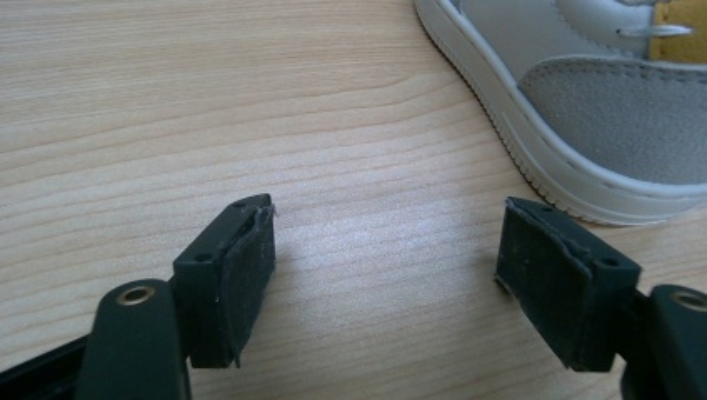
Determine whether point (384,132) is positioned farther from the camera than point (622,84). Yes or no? yes
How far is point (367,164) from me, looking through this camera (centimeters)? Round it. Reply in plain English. Maybe 13 cm.
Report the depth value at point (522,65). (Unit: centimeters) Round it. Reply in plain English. Close to 11 cm.
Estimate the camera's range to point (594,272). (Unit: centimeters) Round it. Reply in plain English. Point (594,272) sits about 6 cm away.
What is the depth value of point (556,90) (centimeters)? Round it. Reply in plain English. 10 cm.
